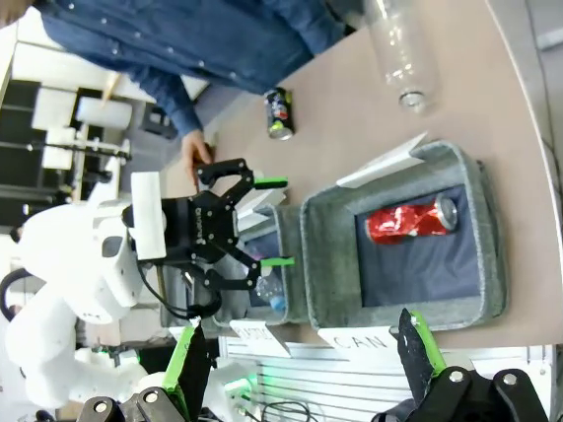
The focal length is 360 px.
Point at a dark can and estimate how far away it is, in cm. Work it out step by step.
Position in the image: (279, 111)
Edge pixels: (266, 115), (292, 112)
Size in the image = sqrt((292 - 266)^2 + (115 - 112)^2) = 26 px
Real size: about 5.6 cm
Distance from the camera = focal length * real size / size in the image = 360 * 5.6 / 26 = 77.5 cm
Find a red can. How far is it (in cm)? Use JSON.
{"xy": [411, 218], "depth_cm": 48.3}
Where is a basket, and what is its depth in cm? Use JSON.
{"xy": [484, 246], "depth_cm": 36.7}
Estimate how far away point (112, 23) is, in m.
0.62
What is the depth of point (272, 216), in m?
0.71
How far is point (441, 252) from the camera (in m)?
0.49
